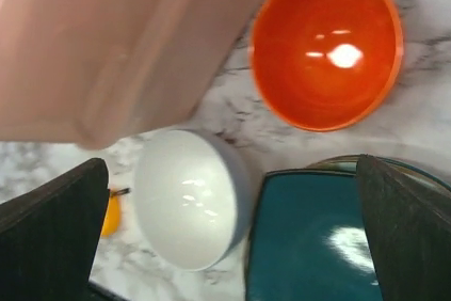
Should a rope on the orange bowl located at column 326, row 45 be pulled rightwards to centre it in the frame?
no
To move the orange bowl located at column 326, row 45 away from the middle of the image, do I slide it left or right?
right
